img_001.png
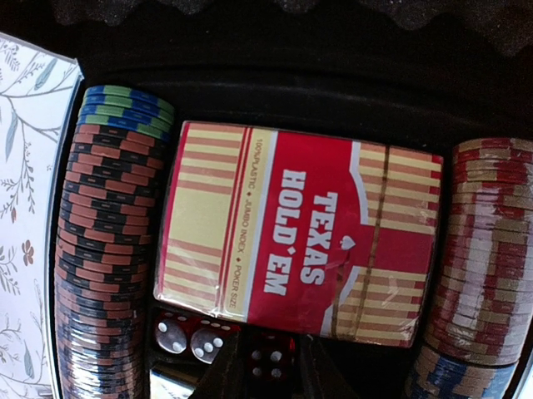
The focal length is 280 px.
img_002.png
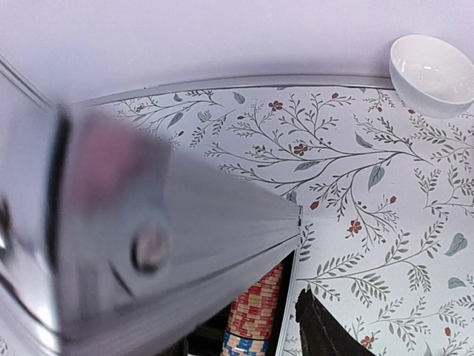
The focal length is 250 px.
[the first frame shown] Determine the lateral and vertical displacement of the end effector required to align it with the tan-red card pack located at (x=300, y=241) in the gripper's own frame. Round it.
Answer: right: 1 cm; up: 4 cm
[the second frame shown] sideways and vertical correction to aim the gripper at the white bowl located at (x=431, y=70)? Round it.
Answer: right: 25 cm; up: 11 cm
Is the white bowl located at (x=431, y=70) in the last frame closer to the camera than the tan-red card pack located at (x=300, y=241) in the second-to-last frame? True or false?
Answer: false
